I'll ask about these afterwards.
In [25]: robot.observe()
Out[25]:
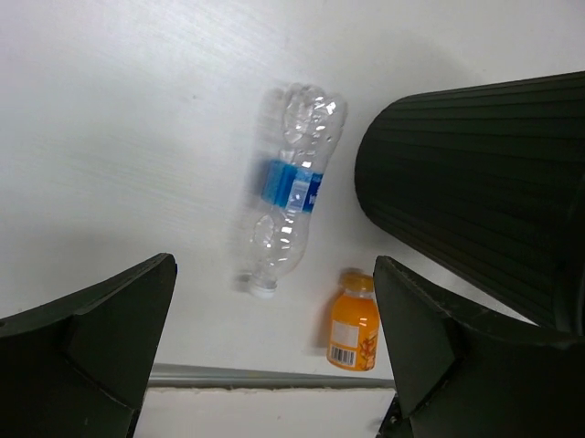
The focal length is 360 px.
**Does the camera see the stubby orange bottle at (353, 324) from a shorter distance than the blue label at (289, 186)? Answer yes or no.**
No

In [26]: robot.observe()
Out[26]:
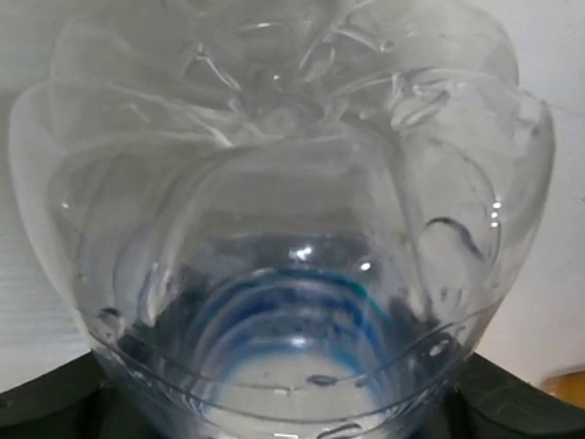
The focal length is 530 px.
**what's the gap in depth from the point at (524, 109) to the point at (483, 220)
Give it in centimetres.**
Roughly 2.5 cm

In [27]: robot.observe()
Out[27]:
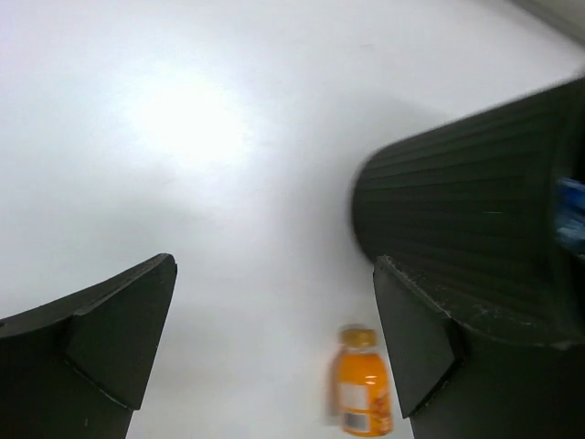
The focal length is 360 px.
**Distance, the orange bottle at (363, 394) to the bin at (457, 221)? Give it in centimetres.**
Roughly 25.3 cm

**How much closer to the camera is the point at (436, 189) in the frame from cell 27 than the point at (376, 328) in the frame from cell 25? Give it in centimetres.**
15.8 cm

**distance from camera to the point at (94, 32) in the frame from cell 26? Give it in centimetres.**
Roughly 9.4 cm

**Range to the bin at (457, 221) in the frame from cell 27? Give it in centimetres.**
Roughly 27.0 cm

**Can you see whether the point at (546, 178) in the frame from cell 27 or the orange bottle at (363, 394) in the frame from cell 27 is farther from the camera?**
The orange bottle at (363, 394) in the frame from cell 27

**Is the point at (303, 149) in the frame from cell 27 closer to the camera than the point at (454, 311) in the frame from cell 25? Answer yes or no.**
No

